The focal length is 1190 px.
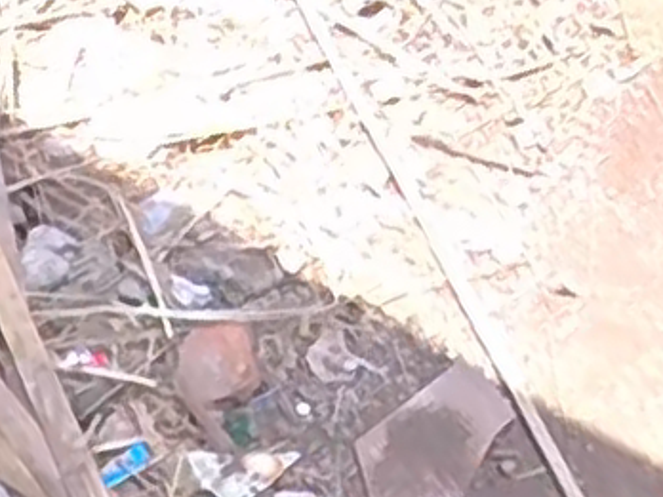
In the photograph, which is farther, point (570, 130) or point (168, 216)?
point (570, 130)

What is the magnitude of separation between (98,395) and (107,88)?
0.310m

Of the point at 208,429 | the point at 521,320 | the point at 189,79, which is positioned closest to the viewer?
the point at 208,429

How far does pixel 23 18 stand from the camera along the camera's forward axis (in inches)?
43.56

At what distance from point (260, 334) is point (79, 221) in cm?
18.1

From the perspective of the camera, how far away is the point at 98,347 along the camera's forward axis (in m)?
0.907

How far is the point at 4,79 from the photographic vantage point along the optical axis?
41.71 inches

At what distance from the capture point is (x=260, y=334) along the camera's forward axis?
922 millimetres

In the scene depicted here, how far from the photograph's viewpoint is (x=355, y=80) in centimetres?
109.2

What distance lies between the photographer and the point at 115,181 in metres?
0.992

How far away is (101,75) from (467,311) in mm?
397

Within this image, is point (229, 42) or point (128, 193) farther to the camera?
point (229, 42)

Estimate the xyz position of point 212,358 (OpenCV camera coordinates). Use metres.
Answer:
(-0.090, 0.084, 0.891)

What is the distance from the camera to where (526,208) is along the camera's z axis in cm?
103.7

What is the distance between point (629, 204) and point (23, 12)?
22.93 inches

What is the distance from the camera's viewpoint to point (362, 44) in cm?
112.2

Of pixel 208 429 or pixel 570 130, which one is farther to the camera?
pixel 570 130

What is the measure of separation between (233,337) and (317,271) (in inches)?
4.13

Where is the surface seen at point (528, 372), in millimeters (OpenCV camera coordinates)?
(153, 97, 931)

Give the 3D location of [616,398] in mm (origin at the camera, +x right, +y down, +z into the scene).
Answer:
(219, 117, 926)

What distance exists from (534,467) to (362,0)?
497mm

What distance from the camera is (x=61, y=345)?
90.4 centimetres

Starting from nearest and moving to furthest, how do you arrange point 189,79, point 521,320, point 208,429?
point 208,429 → point 521,320 → point 189,79
